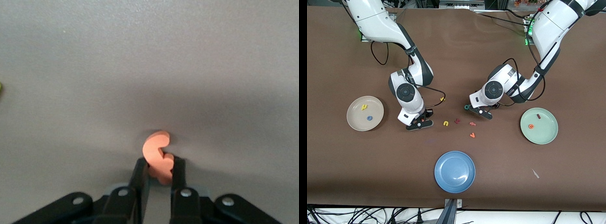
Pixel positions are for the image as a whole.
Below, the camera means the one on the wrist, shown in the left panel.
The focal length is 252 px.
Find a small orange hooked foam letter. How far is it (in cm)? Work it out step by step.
Position in the image: (158, 159)
Endpoints: (154, 133), (163, 184)
Span in the image = sqrt((163 - 154)^2 + (184 - 133)^2) = 52 px
Physical span: about 3.1 cm
Depth = focal length * physical span / span in the image = 252 * 3.1 / 52 = 15.0 cm
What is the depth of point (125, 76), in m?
0.154
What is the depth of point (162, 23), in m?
0.150
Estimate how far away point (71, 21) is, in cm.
15.0
